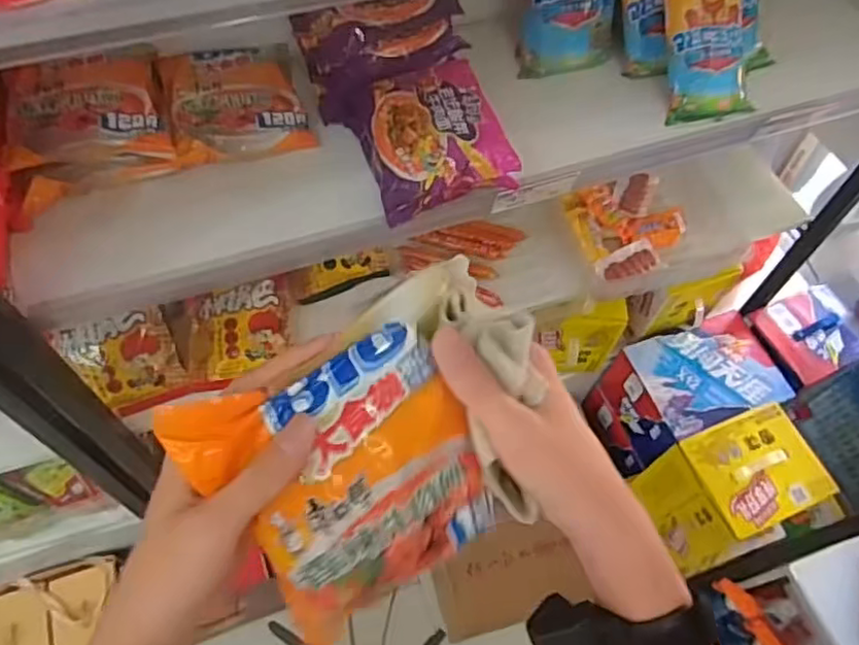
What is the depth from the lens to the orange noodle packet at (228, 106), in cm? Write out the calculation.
Opposite edges: (167, 118), (301, 99)
Real size across the line of sight ~ 16.0 cm
Size in the image = sqrt((301 - 167)**2 + (118 - 99)**2) = 135 px
Focal length ~ 660 px
Distance from the camera = focal length * real size / size in the image = 660 * 16.0 / 135 = 78.2 cm
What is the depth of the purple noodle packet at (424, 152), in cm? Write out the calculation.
Opposite edges: (365, 159), (497, 115)
Real size across the line of sight ~ 15.3 cm
Size in the image = sqrt((497 - 365)**2 + (159 - 115)**2) = 139 px
Distance from the camera = focal length * real size / size in the image = 660 * 15.3 / 139 = 72.6 cm
